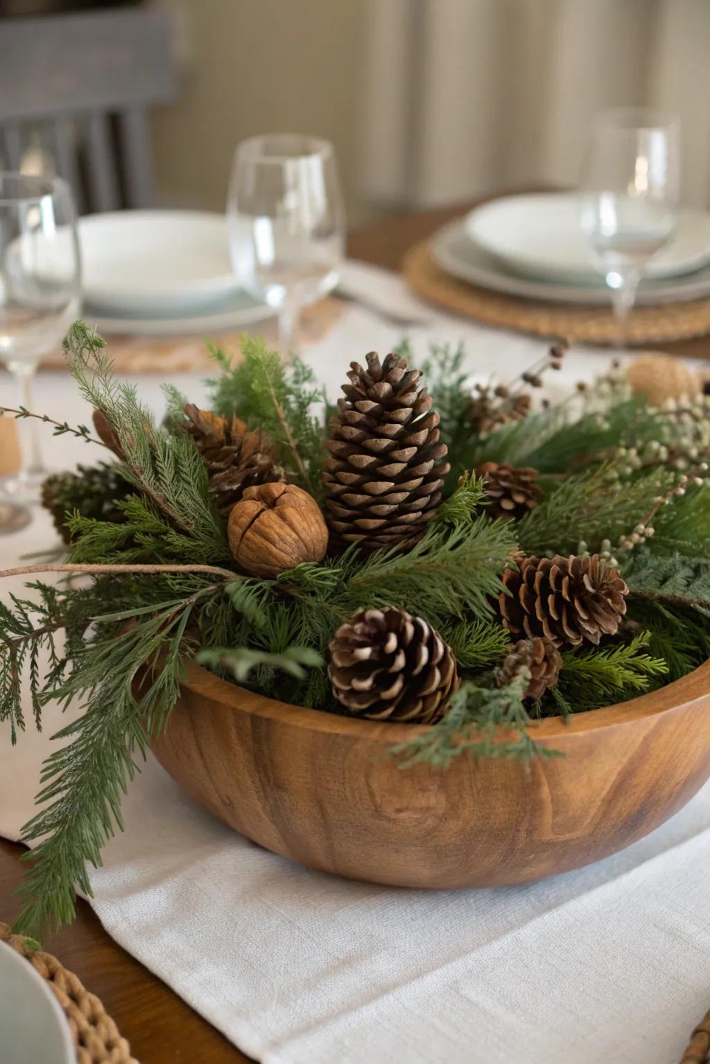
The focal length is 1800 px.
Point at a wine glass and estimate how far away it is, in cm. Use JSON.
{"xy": [630, 197], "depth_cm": 168.6}
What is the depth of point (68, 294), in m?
1.476
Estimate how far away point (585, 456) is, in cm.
127.1
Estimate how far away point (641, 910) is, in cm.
112.2
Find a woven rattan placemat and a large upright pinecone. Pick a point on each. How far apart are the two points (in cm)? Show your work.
Woven rattan placemat: at (197, 345), depth ≈ 172.9 cm
Large upright pinecone: at (384, 456), depth ≈ 113.1 cm
Difference across the image ≈ 21.5 cm
Depth difference = 172.9 - 113.1 = 59.8 cm
Distance = sqrt(difference across the image^2 + depth difference^2) = sqrt(21.5^2 + 59.8^2) = 63.5 cm
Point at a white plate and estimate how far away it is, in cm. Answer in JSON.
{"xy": [180, 323], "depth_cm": 173.7}
